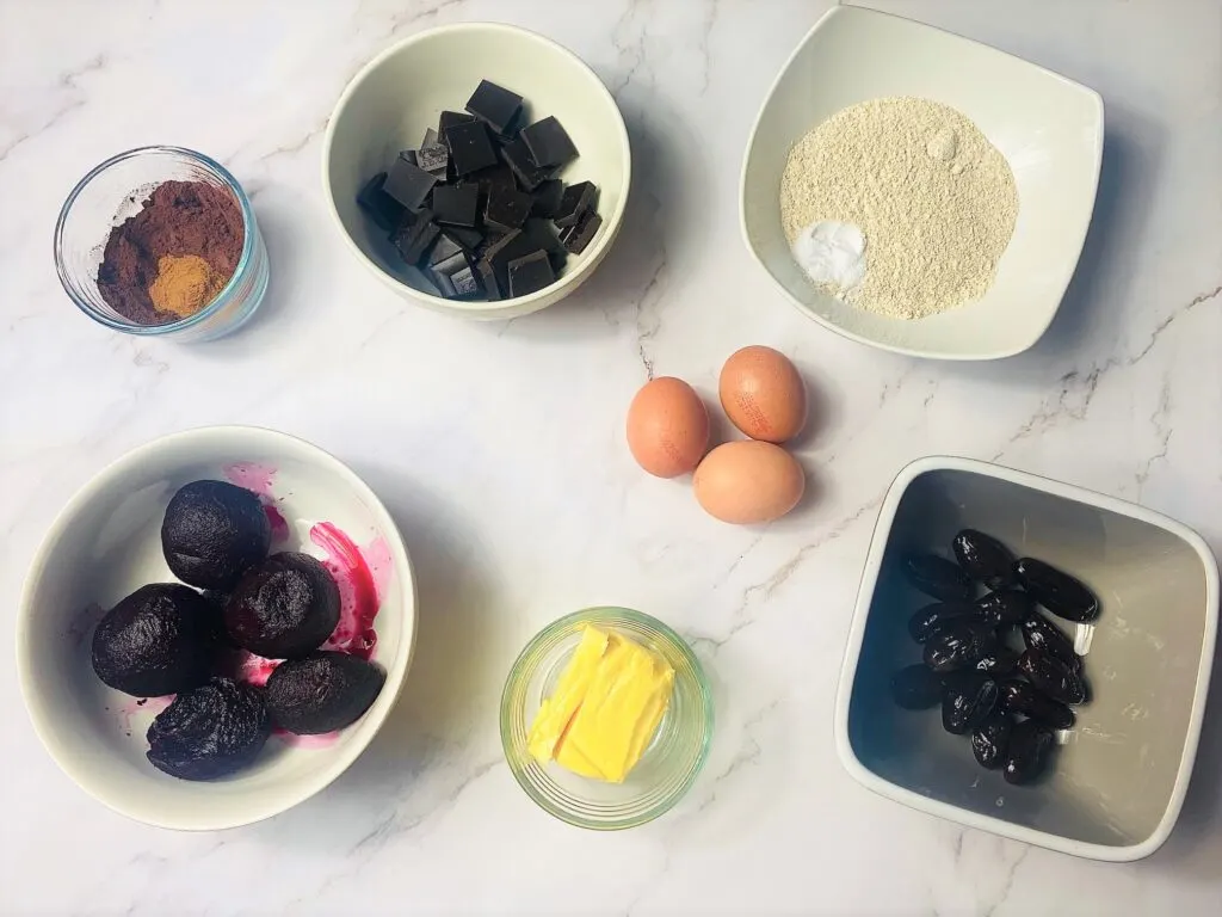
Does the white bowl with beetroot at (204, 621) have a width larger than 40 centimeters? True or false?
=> false
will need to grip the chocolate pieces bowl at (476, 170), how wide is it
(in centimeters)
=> about 15.4 centimeters
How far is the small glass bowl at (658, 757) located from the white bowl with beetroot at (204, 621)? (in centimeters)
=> about 23.8 centimeters
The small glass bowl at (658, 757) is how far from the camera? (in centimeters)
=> about 69.5 centimeters
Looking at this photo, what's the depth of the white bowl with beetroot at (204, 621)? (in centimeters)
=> about 66.6 centimeters
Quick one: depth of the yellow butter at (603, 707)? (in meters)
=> about 0.672 meters
